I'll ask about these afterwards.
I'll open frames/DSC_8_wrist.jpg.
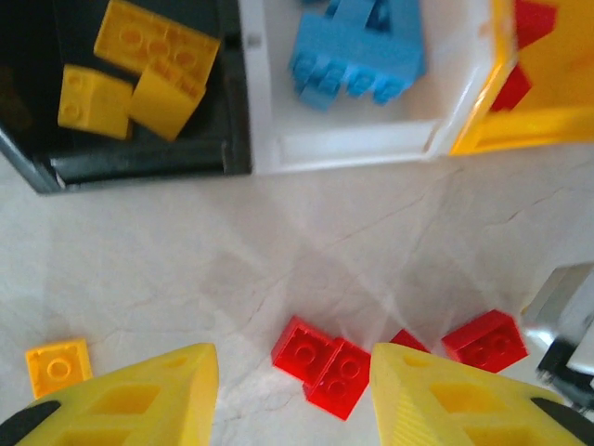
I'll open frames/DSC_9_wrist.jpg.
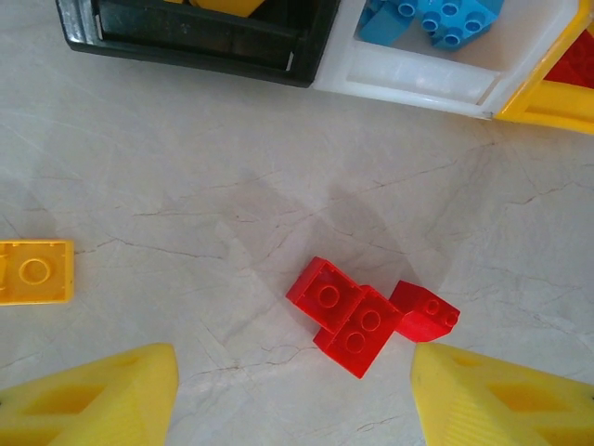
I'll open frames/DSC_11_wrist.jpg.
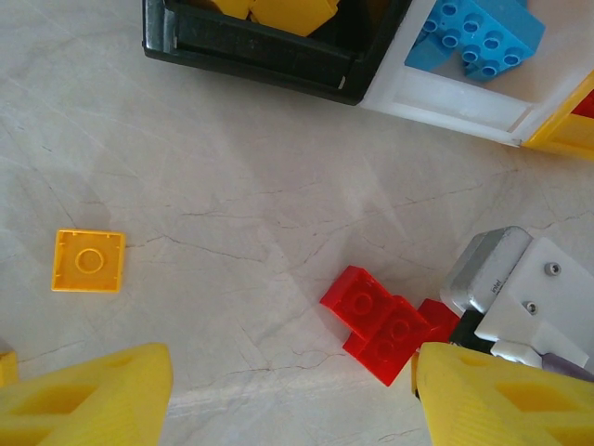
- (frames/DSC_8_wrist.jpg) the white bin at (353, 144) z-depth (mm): 208
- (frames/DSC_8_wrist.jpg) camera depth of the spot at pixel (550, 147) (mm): 268
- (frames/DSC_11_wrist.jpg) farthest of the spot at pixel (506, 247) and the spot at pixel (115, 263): spot at pixel (115, 263)
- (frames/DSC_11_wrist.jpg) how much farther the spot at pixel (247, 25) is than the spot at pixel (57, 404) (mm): 108
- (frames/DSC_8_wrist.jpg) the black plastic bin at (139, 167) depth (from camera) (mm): 200
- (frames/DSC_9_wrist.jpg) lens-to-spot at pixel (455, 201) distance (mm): 258
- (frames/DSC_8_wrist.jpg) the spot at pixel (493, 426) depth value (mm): 56
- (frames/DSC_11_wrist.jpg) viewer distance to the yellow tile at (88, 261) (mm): 187
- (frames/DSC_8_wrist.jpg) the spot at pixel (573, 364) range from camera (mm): 143
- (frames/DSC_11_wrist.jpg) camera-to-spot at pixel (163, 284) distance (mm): 209
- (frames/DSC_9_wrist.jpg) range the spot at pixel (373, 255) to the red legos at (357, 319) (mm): 46
